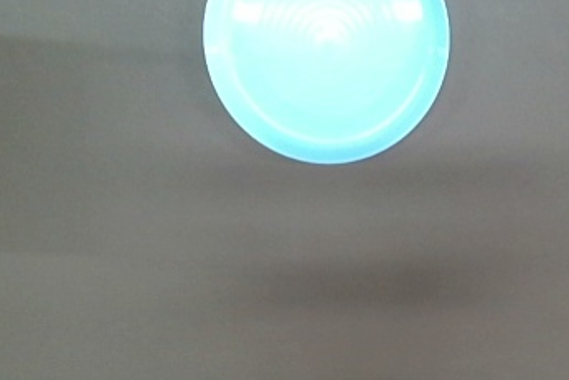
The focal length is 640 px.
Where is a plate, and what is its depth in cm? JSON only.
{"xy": [327, 25], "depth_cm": 48.9}
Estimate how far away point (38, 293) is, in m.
0.537
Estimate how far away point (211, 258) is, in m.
0.534
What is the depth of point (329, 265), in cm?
53.8
